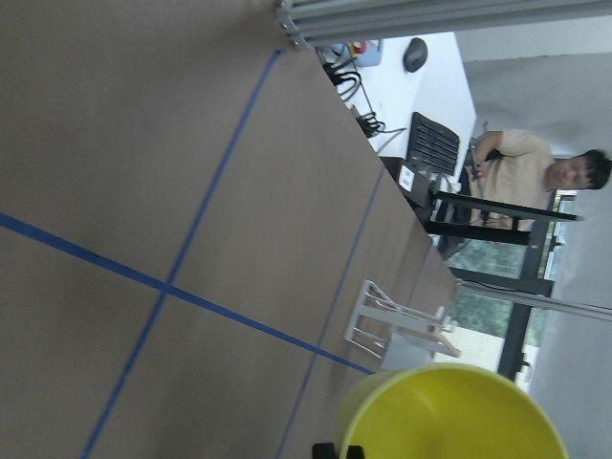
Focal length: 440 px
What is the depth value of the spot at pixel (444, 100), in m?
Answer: Looks like 1.450 metres.
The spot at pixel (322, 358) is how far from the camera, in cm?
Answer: That's 83.7 centimetres.
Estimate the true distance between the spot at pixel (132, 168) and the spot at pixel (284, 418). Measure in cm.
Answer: ~51.0 centimetres
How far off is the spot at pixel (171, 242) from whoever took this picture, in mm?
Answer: Looks like 503 millimetres.
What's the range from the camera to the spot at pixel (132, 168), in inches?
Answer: Roughly 17.7 inches.
